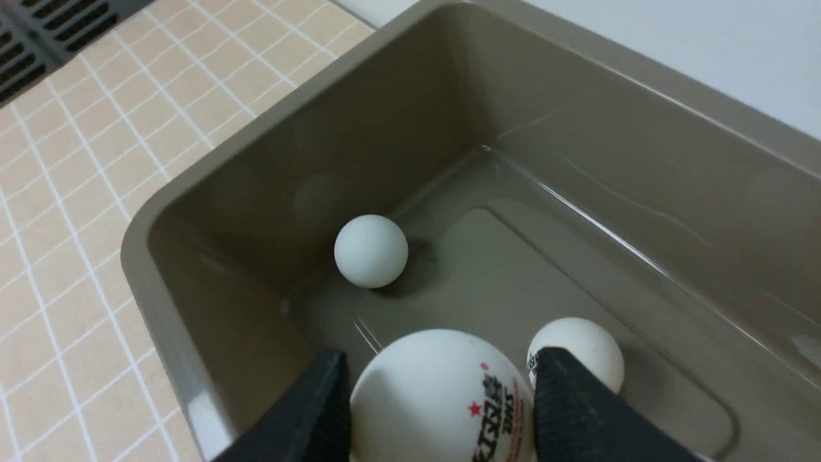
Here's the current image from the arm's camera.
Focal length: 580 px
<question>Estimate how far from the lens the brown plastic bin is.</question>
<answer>around 34 cm</answer>
